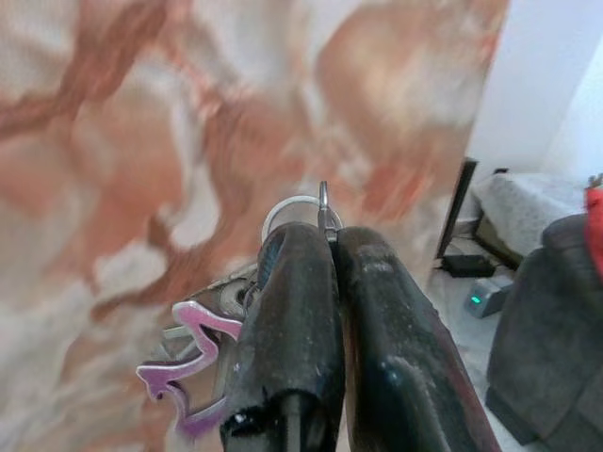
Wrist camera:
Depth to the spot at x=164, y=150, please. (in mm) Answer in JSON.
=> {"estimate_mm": 148}
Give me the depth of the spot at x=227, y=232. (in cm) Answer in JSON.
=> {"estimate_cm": 17.4}
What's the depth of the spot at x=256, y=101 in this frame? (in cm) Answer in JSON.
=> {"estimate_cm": 15.5}
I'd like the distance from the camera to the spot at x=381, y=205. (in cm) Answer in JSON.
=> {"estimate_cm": 20.3}
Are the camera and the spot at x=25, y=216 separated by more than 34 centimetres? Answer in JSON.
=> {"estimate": false}
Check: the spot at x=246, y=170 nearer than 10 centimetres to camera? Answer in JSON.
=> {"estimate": false}
